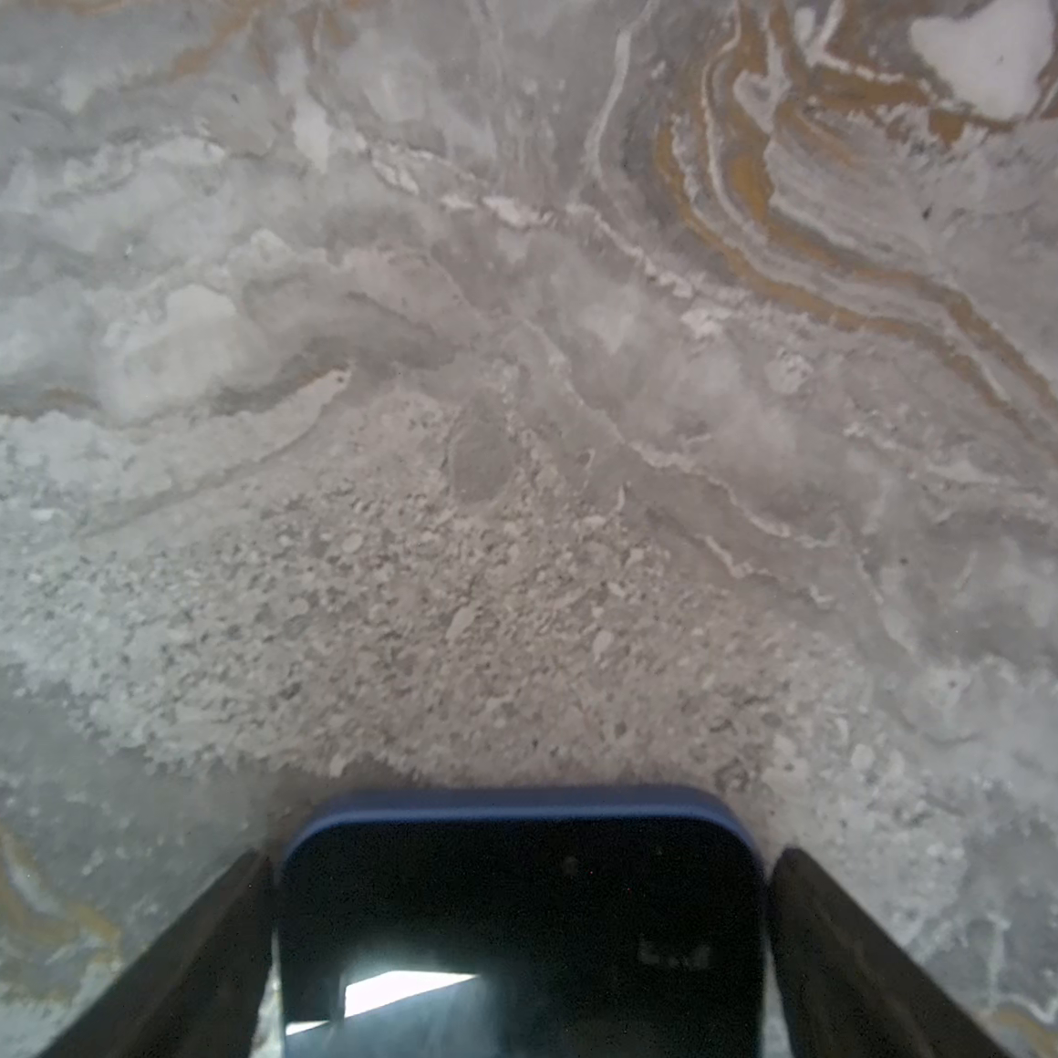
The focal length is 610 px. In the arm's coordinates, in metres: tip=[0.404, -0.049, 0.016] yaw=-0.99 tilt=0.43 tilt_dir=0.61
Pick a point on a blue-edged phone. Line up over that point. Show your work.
Blue-edged phone: at (523, 940)
Spot straight below the gripper: (512, 884)
Offset right in the image ≈ 0.002 m
Offset up in the image ≈ -0.005 m
Image right, in the arm's axes = (cos(yaw), sin(yaw)) = (cos(-0.99), sin(-0.99)) = (0.549, -0.836)
Image up, in the arm's axes = (-sin(yaw), cos(yaw)) = (0.836, 0.549)
Move = offset right × image right + offset up × image up = 0.002 × (0.549, -0.836) + (-0.005) × (0.836, 0.549) = (-0.003, -0.004) m
Target = tip + move = (0.404, -0.049) + (-0.003, -0.004) = (0.401, -0.053) m
Distance to move = √((-0.003)² + (-0.004)²) = 0.005 m
Lined up already (within 0.02 m)? 0.005 < 0.02, so yes
